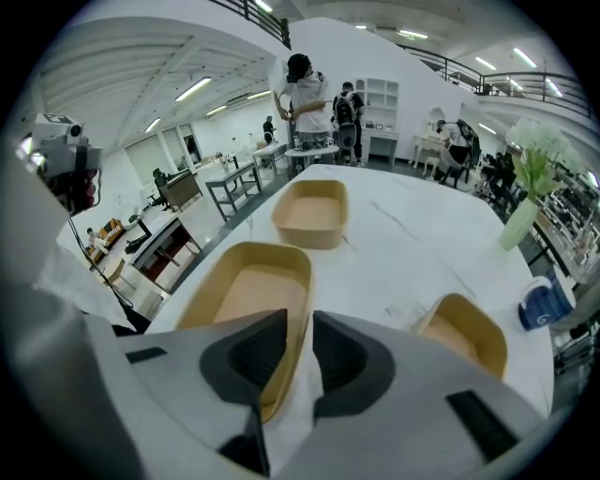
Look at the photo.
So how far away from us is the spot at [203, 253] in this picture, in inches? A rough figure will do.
54 in, roughly.
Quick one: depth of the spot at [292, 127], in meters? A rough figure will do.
2.03 m from the camera.
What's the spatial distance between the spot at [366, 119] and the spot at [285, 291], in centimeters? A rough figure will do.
My estimate is 381 cm.
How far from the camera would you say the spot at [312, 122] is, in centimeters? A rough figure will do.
Looks like 114 cm.
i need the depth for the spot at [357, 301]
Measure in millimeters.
It's about 151 mm away.
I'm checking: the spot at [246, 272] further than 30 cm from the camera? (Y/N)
N.
